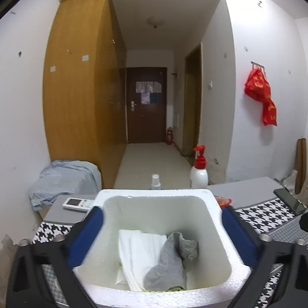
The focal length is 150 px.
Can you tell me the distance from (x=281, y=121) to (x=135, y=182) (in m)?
2.126

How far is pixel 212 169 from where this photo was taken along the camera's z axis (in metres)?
1.702

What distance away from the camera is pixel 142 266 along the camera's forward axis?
0.509ft

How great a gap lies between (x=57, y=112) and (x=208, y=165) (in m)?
1.849

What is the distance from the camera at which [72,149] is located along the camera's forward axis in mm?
1271

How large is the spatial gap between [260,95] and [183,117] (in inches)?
68.84

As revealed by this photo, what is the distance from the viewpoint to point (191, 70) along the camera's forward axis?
234.7 centimetres

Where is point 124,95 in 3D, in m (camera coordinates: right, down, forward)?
(-0.736, -1.458, 3.355)

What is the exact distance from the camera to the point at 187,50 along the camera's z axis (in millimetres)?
2185

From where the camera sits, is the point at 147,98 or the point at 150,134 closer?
the point at 147,98

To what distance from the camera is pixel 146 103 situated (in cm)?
360.4

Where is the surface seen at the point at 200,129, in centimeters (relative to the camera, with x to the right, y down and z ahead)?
(66.8, -37.2, 204.1)

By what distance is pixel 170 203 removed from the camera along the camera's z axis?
8.29 inches

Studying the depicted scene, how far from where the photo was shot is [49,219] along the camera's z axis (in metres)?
0.330

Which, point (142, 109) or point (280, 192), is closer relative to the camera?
point (280, 192)

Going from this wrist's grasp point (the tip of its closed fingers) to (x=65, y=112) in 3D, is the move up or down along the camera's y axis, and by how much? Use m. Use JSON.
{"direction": "up", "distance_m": 0.446}

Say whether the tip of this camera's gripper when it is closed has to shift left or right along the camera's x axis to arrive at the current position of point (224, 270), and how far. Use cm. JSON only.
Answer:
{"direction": "right", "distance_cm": 6.2}

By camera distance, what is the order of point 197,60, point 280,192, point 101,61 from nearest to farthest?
point 280,192, point 101,61, point 197,60

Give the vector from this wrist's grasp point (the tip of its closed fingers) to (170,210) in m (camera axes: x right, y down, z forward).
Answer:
(0.018, 0.043, 0.086)

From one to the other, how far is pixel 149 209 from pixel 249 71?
154.3 cm

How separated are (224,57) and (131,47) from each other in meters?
2.712

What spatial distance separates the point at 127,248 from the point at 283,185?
1.998m

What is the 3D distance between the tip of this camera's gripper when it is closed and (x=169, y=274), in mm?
108

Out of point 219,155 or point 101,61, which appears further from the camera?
point 219,155

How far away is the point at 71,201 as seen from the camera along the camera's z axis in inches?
15.92

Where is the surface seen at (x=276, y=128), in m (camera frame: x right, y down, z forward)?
(1.415, -0.341, 1.249)

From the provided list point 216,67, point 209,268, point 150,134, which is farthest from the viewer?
point 150,134
